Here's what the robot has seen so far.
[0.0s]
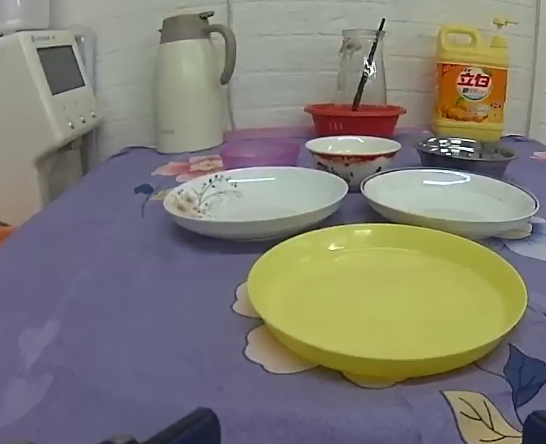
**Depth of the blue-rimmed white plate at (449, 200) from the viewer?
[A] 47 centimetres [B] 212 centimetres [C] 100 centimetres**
A

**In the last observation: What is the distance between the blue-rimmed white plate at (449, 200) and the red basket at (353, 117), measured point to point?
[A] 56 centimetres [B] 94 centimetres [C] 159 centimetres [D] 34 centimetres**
D

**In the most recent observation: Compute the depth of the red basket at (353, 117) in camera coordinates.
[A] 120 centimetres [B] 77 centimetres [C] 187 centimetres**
B

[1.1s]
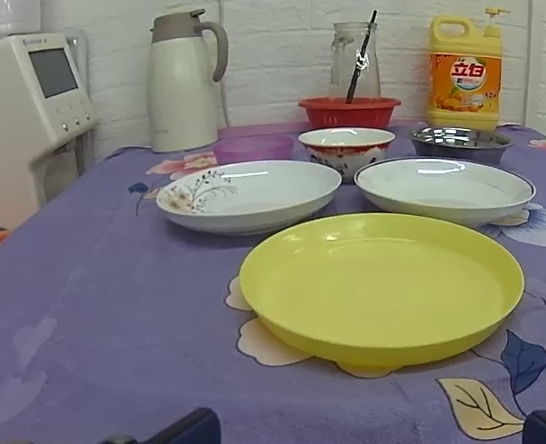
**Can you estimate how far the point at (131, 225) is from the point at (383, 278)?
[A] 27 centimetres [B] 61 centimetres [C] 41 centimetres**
A

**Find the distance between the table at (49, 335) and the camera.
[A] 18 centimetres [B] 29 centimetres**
B

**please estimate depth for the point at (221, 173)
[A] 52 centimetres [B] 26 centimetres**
A

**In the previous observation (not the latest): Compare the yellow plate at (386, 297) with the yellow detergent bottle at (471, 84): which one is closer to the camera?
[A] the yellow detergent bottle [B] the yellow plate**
B

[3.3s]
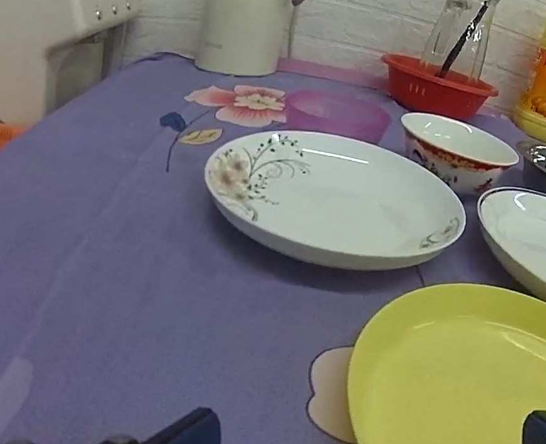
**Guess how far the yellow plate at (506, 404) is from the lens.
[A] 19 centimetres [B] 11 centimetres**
A

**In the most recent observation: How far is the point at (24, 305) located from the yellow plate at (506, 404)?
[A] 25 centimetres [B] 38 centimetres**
A

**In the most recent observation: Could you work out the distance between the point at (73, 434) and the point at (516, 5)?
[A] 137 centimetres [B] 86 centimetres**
B

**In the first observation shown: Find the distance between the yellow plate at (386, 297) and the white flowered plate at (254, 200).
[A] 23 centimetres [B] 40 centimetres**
A

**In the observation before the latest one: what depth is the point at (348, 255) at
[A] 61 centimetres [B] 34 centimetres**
B

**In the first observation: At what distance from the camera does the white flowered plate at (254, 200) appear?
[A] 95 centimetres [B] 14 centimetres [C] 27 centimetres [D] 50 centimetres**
D

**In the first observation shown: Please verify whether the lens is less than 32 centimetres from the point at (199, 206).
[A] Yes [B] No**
B

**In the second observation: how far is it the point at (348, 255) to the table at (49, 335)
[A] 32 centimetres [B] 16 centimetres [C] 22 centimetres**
C

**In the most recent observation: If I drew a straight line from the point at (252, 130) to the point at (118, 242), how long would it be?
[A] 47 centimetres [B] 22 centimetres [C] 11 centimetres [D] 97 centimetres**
B

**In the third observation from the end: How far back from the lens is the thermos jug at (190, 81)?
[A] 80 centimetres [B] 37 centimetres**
A

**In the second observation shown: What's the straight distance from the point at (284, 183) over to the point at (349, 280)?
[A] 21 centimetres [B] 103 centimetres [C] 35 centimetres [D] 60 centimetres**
A

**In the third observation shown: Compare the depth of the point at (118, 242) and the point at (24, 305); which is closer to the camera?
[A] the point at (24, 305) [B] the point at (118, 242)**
A

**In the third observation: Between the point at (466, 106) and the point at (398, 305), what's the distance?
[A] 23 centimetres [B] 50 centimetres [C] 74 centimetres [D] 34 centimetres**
B

